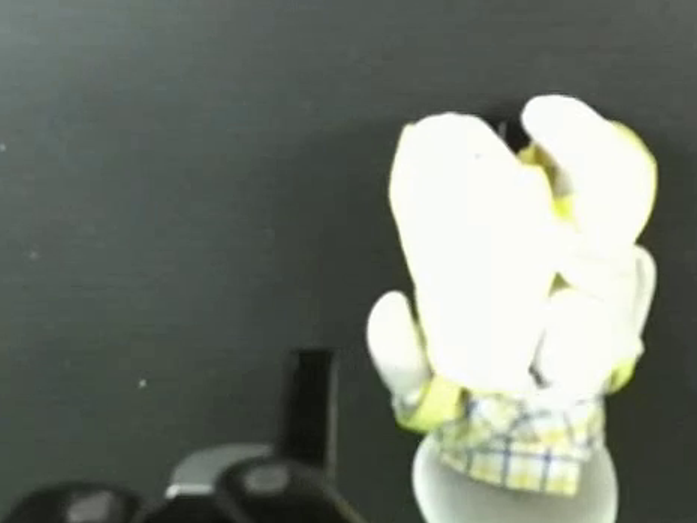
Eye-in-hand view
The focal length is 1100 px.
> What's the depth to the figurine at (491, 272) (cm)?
15.9 cm.
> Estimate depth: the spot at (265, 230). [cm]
18.9 cm.
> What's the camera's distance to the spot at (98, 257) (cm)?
19.3 cm.
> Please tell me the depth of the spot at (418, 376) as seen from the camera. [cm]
16.8 cm.
